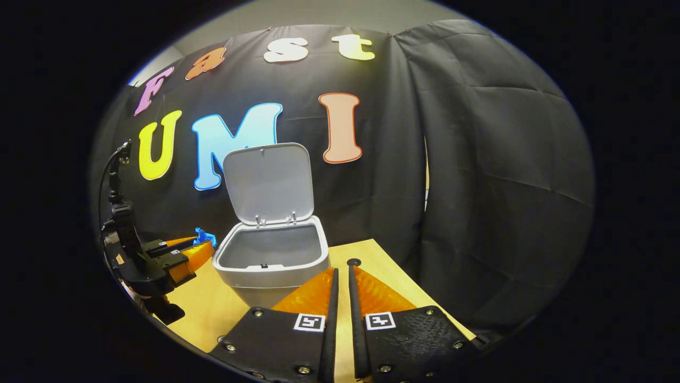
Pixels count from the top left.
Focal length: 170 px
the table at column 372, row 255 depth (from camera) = 64.1 cm.
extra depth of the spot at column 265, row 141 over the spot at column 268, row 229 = 12.8 cm.
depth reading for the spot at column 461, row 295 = 47.3 cm.
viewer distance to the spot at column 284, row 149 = 32.2 cm.
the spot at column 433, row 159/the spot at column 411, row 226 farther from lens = The spot at column 411, row 226.
